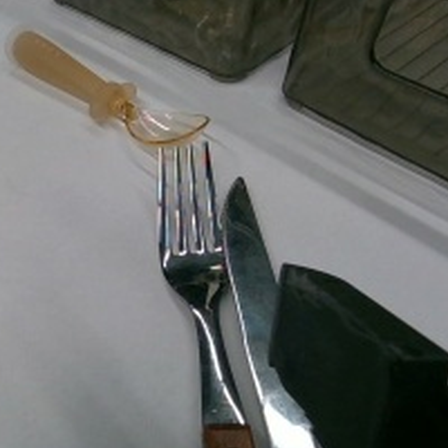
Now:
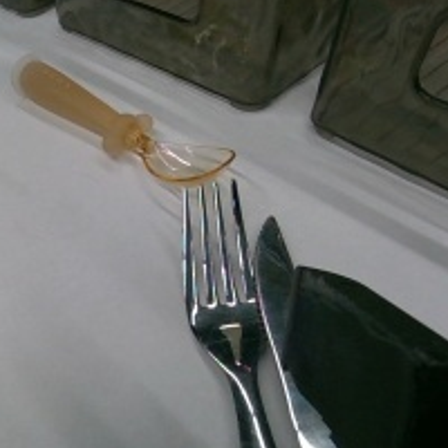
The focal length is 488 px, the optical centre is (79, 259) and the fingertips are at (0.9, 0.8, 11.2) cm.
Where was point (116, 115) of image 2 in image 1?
[102, 84]
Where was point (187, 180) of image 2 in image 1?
[164, 142]
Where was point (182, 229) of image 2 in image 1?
[158, 184]
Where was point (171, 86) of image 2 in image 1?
[155, 58]
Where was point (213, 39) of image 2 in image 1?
[196, 14]
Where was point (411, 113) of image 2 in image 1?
[371, 86]
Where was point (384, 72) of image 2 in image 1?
[347, 48]
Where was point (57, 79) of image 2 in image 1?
[48, 49]
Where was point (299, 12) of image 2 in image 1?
out of view
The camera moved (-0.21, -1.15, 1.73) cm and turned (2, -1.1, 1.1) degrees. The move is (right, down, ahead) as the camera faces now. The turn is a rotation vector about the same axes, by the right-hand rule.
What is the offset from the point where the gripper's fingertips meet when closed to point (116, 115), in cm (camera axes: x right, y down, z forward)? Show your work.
Match in image 1: (102, 84)
Lens distortion: small
Corrected for the turn = (102, 84) rotated by (-2, 1.1, -1.1) degrees = (108, 102)
Disparity in y = 102 - 115 = -13 px
Pixels from centre = 102 - 259 = -157 px
Depth = (focal length * move down - pixels from centre * move ahead) / disparity = (488 * (-1.15) - (-157) * 1.73) / (-13) = (-561.2 - (-271.61)) / (-13) = -289.59 / (-13) = 22.3 cm
Right of the camera = (x - centre x) * depth / focal length = (116 - 79) * 22.3 / 488 = 1.7 cm
Down from the camera = (y - centre y) * depth / focal length = (115 - 259) * 22.3 / 488 = -6.6 cm
From the fingertips = (right, down, depth) - fingertips = (1.7, -6.6, 22.3) - (0.9, 0.8, 11.2) = (0.8, -7.4, 11.1) cm
Between the fingers? no
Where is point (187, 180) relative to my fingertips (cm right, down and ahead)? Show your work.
Match in image 1: (164, 142)
Lens distortion: small
Corrected for the turn = (164, 142) rotated by (-2, 1.1, -1.1) degrees = (171, 158)
Disparity in y = 158 - 180 = -22 px
Pixels from centre = 158 - 259 = -101 px
Depth = (focal length * move down - pixels from centre * move ahead) / disparity = (488 * (-1.15) - (-101) * 1.73) / (-22) = (-561.2 - (-174.73)) / (-22) = -386.47 / (-22) = 17.6 cm
Right of the camera = (x - centre x) * depth / focal length = (187 - 79) * 17.6 / 488 = 3.9 cm
Down from the camera = (y - centre y) * depth / focal length = (180 - 259) * 17.6 / 488 = -2.8 cm
From the fingertips = (right, down, depth) - fingertips = (3.9, -2.8, 17.6) - (0.9, 0.8, 11.2) = (3.0, -3.6, 6.4) cm
Between the fingers? no
